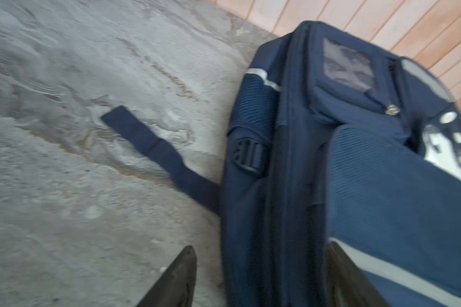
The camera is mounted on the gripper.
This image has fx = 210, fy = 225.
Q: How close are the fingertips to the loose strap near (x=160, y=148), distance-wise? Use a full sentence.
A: The gap from the gripper tips to the loose strap near (x=160, y=148) is around 15.4 centimetres.
